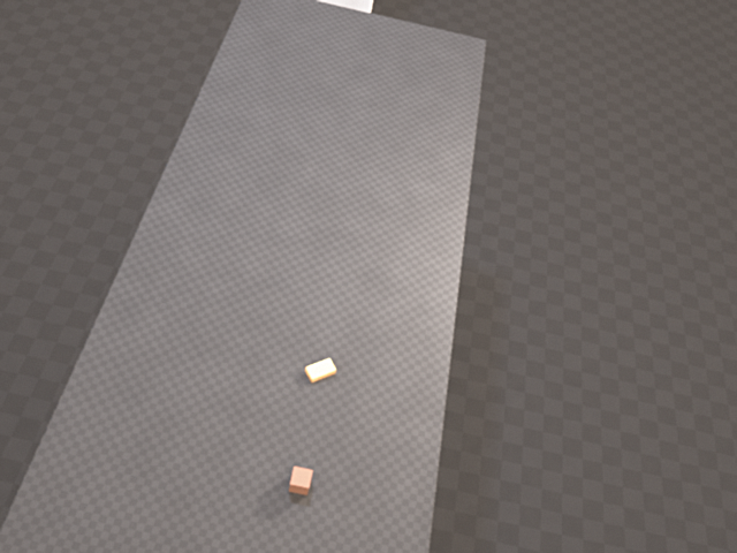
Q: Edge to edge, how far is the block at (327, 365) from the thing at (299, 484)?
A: 14.2 cm.
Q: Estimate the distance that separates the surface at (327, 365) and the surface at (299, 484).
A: 19.2 cm.
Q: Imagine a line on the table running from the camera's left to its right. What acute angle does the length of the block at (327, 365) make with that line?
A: 28°.
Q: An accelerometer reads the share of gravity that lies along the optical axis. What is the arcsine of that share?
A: 52°.
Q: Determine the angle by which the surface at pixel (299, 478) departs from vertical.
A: 89°.
